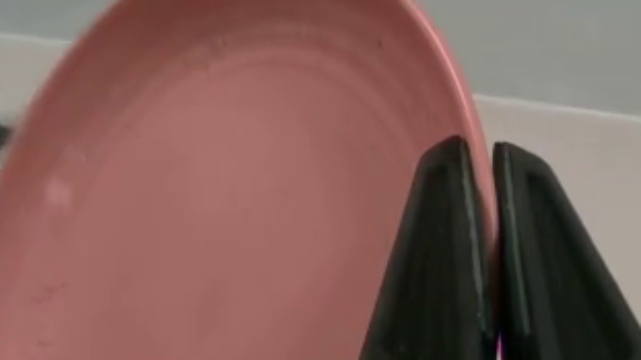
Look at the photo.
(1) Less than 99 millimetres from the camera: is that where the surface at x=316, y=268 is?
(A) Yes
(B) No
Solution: B
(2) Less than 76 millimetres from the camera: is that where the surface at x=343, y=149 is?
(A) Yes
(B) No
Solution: B
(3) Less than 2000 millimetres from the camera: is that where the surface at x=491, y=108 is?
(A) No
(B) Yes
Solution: B
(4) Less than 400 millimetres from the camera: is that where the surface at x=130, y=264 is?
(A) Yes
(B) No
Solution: A
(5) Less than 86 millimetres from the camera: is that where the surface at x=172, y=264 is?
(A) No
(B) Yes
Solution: A
